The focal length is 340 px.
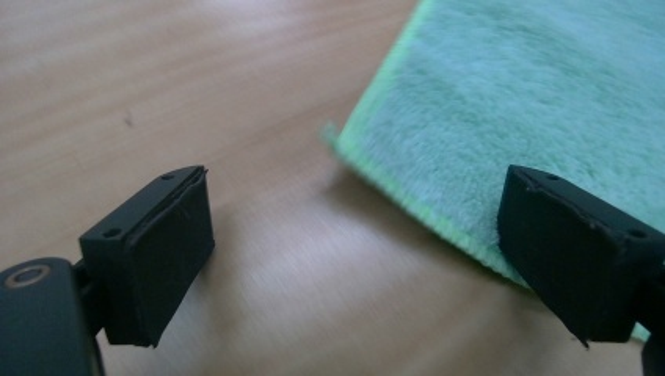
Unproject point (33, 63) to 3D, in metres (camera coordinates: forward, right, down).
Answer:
(0.132, -0.117, -0.049)

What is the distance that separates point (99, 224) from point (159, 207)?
0.01 metres

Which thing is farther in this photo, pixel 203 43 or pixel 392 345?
pixel 203 43

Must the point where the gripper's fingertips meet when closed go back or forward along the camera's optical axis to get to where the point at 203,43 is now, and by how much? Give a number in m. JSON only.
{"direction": "forward", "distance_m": 0.025}

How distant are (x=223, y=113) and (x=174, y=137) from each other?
18 millimetres

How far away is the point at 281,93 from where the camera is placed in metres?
0.12

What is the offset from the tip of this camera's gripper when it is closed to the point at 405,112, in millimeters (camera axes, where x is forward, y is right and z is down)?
(2, 14, -27)

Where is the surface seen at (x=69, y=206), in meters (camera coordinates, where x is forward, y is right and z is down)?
(0.107, -0.083, 0.006)

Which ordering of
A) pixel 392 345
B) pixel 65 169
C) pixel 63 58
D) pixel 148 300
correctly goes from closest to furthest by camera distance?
pixel 148 300, pixel 392 345, pixel 65 169, pixel 63 58

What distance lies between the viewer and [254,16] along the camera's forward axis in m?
0.14

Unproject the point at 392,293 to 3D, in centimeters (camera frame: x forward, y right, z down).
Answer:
(9.5, 1.7, 3.0)

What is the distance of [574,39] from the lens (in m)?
0.13

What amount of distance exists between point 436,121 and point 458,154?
0.01 metres

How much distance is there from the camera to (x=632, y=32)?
13.6cm

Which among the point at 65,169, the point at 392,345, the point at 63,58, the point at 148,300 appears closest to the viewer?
the point at 148,300

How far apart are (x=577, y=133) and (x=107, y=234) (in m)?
0.13

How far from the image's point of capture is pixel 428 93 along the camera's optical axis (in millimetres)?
117

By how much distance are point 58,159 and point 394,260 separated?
0.12 meters

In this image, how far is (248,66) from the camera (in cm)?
13.1

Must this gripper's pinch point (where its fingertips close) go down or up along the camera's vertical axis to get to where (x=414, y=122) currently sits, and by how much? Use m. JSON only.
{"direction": "up", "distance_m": 0.023}

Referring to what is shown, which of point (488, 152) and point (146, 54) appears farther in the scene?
point (146, 54)

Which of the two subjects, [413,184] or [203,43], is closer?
[413,184]

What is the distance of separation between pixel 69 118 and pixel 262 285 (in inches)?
3.73

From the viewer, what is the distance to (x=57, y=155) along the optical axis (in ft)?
0.38

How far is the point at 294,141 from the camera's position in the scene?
0.12 metres

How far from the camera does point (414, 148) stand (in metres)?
0.11

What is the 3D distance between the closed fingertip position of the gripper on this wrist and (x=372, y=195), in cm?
0.5
